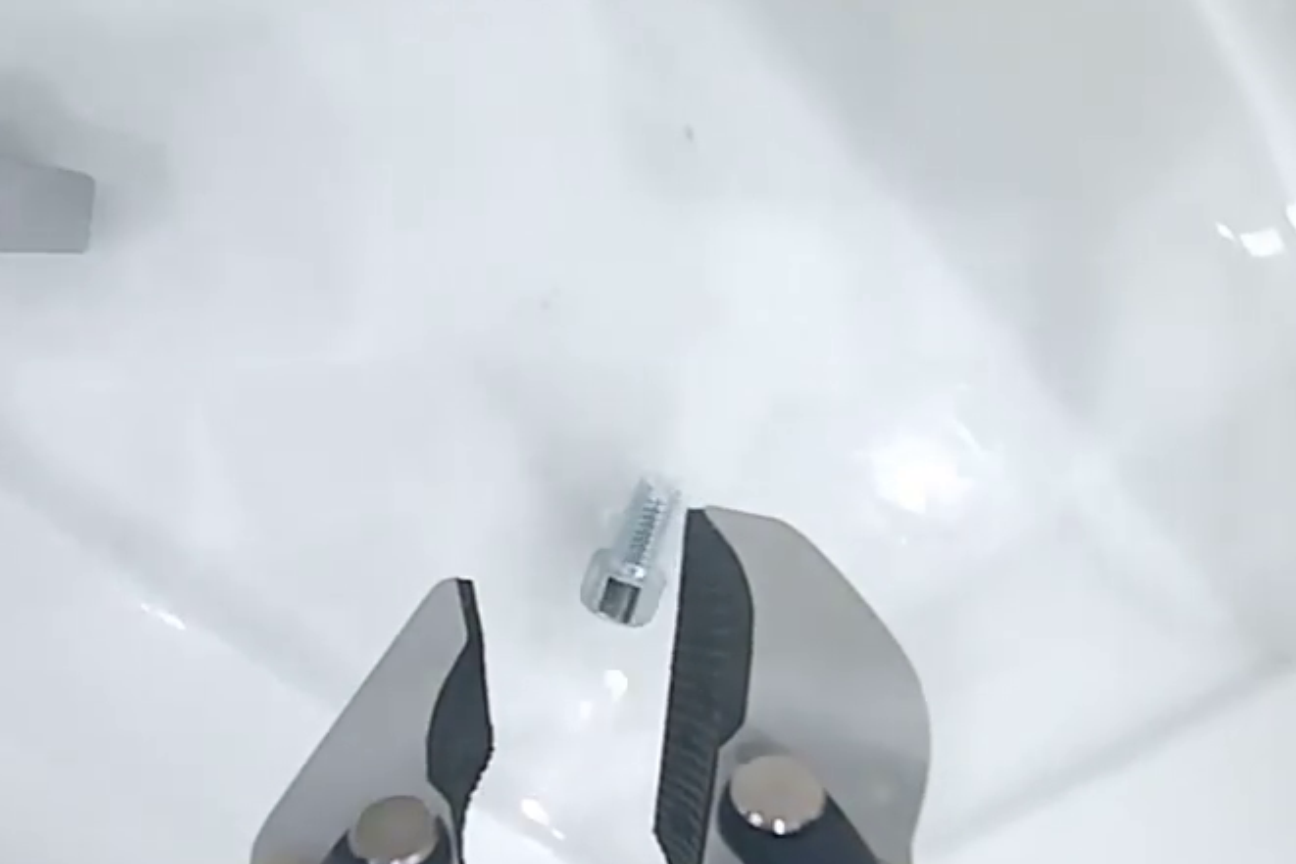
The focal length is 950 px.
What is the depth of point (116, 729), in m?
0.191
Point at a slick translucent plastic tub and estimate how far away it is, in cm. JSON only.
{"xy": [1055, 198], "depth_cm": 12.4}
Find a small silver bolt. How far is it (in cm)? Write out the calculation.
Location: (628, 551)
Edges: (607, 620), (669, 483)
Size in pixels = sqrt((669 - 607)**2 + (620 - 483)**2) = 150 px
Physical size ~ 2.5 cm
Distance from the camera = focal length * physical size / size in pixels = 950 * 2.5 / 150 = 15.8 cm
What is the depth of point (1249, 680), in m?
0.172
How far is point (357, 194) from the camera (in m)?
0.129
